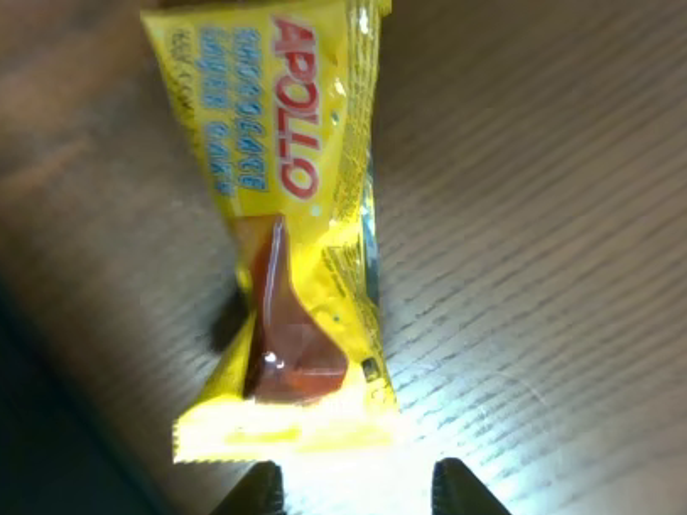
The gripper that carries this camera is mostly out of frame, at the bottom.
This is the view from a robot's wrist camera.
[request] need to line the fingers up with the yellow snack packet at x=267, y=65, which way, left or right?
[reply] left
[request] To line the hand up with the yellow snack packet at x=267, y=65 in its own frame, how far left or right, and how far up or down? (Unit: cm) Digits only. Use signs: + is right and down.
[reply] [-1.6, -6.9]
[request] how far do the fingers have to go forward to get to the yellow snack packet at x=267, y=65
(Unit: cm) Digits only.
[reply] 4.3
